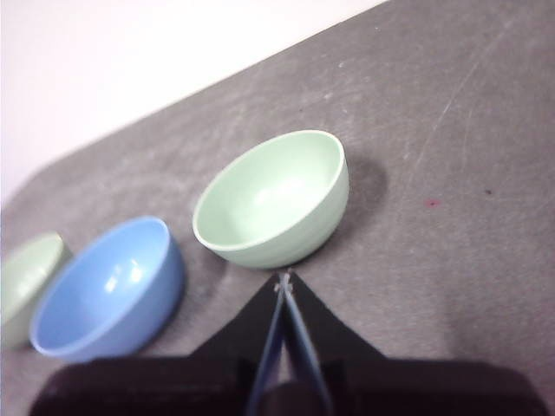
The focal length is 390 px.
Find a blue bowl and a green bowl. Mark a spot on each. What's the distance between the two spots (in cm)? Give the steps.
Blue bowl: pixel (107, 289), depth ≈ 38.8 cm
Green bowl: pixel (273, 200), depth ≈ 37.8 cm
Gap in the image plane ≈ 18.6 cm
Depth gap = 38.8 − 37.8 = 1.0 cm
Total distance = √(gap in the image plane² + depth gap²) = √(18.6² + 1.0²) = 18.6 cm
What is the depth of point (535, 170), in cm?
26.8
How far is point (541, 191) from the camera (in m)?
0.25
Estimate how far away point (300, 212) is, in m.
0.35
